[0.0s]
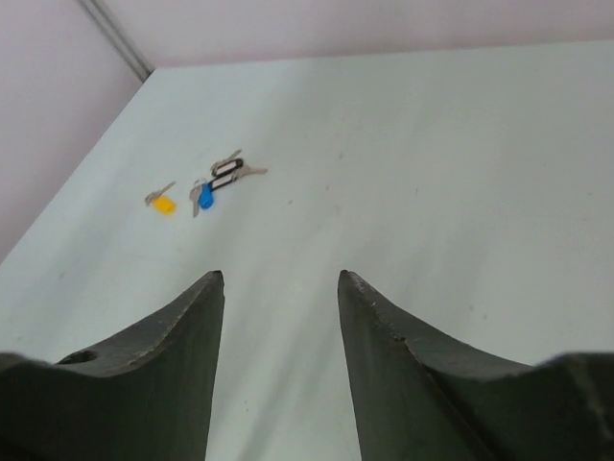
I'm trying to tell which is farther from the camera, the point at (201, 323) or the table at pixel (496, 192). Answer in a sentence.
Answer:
The table at pixel (496, 192) lies farther out.
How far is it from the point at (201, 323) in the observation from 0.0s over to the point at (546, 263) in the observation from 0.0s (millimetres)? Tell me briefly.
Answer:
Roughly 346 mm in a straight line.
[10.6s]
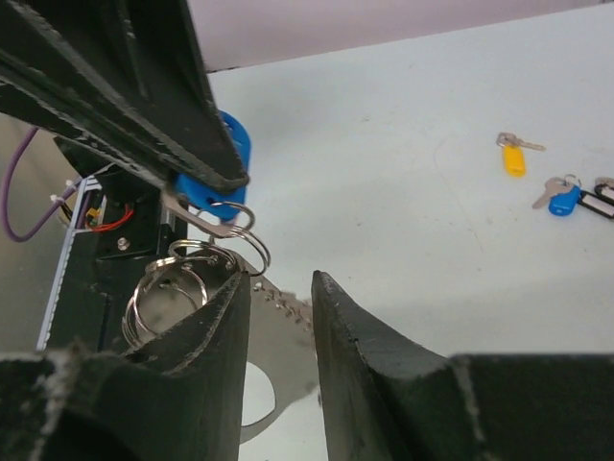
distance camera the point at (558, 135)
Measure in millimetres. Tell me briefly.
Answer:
Looks like 510 mm.
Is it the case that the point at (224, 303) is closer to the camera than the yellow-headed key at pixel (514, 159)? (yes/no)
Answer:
Yes
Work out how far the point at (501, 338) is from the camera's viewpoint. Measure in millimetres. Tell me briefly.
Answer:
Approximately 376 mm.
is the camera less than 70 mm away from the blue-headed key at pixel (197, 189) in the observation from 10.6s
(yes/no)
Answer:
No
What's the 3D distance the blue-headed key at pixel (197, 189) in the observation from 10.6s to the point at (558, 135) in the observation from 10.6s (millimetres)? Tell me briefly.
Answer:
Looks like 523 mm.
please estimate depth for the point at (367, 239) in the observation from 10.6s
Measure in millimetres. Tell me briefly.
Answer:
449 mm from the camera.
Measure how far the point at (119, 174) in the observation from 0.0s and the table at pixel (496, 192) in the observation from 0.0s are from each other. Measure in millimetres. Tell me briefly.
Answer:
~572 mm
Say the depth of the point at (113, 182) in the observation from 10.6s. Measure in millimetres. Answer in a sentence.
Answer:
I'd say 456 mm.
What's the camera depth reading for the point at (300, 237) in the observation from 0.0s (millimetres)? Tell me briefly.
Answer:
About 470 mm.
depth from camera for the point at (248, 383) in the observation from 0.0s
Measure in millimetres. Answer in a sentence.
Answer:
It's about 393 mm away.
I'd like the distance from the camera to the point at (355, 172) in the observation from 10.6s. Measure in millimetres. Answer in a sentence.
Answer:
Its depth is about 507 mm.
